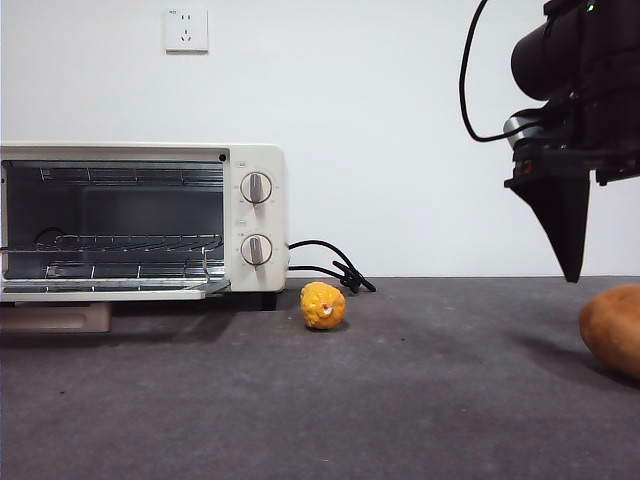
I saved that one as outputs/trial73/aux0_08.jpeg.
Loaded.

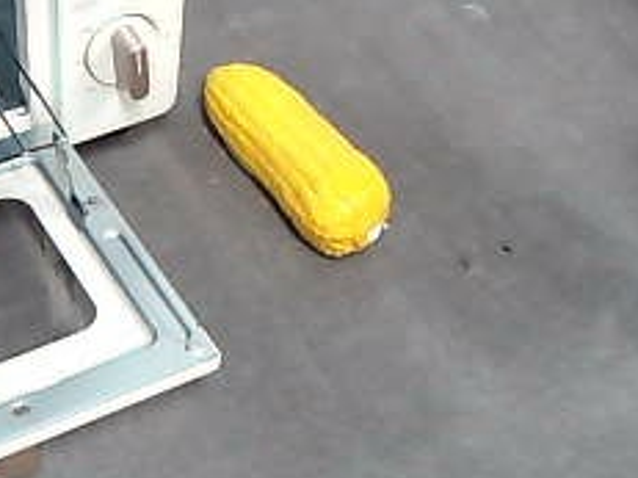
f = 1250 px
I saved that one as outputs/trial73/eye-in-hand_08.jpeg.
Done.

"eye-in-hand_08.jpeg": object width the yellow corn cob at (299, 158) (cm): 4.5
